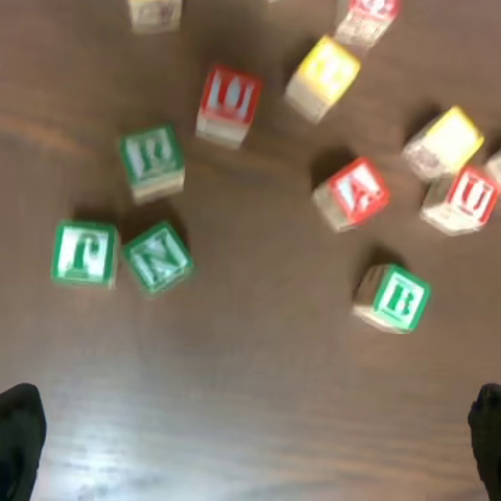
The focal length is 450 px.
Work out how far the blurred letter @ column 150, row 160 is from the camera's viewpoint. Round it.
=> 24 centimeters
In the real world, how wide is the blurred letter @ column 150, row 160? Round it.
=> 3 centimeters
